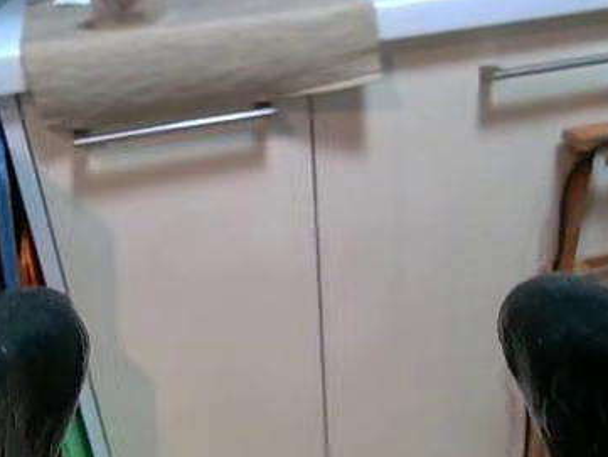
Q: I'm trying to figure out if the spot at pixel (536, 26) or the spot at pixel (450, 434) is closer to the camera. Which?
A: spot at pixel (536, 26)
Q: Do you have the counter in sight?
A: yep
